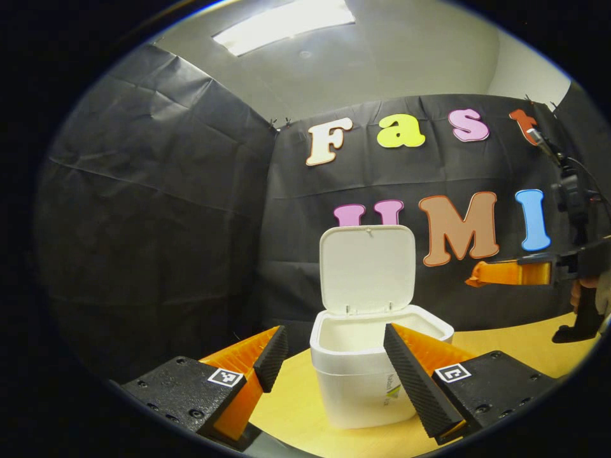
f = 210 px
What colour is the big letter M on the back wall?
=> Brown
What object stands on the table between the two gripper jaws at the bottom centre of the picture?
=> A small bin with its lid open
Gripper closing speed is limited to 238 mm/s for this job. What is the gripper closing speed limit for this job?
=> 238 mm/s
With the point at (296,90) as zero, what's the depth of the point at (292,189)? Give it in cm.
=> -72.4
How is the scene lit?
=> It is lit from above by a bright rectangular ceiling light.
